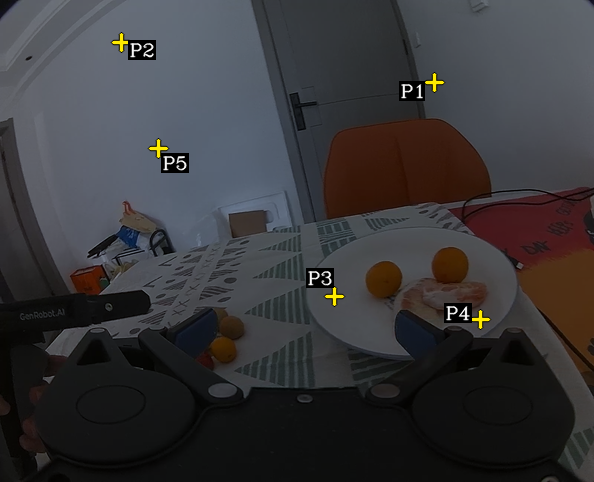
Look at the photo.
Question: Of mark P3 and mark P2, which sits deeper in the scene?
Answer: Given mark P3 and mark P2, the farther one from the lens is mark P2.

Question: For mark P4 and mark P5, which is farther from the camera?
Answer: Out of mark P4 and mark P5, the one further from the camera is mark P5.

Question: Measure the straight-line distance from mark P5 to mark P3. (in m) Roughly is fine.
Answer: Measured point to point, mark P5 and mark P3 are 1.8 meters apart.

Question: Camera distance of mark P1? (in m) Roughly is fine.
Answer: Seen from the camera, mark P1 lies at a depth of 1.2 meters.

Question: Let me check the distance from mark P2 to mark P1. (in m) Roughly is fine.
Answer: In the real scene, mark P2 and mark P1 are separated by 2.1 meters, point to point.

